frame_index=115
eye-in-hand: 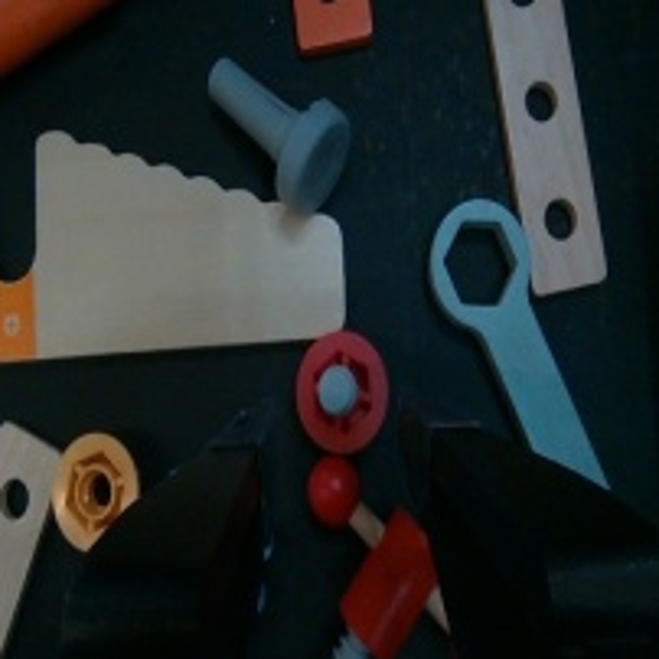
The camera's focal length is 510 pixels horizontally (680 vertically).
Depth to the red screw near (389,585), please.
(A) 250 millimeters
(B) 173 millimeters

(B)

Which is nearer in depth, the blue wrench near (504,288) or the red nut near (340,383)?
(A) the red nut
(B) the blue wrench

(A)

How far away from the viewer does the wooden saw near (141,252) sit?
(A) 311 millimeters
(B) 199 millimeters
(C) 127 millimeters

(B)

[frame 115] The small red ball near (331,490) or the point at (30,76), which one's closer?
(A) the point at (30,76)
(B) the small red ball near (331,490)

(B)

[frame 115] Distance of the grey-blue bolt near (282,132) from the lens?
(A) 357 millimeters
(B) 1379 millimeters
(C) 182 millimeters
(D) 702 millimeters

(C)

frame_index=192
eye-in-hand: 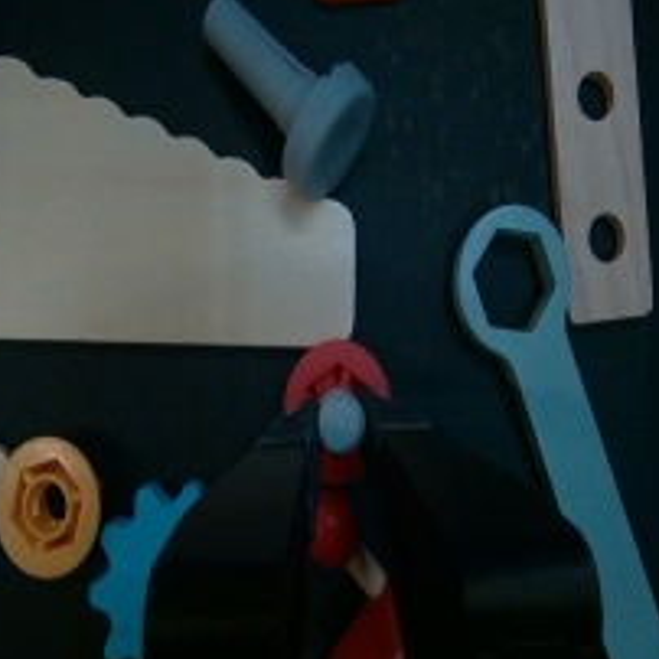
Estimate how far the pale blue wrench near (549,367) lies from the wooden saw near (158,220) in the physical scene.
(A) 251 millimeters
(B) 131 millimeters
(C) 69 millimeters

(B)

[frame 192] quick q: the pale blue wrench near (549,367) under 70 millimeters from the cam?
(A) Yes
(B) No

(B)

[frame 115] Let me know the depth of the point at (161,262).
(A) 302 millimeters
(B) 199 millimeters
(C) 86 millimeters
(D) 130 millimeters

(B)

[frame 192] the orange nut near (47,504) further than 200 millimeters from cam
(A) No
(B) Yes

(A)

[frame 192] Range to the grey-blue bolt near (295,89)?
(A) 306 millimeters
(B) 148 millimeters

(B)

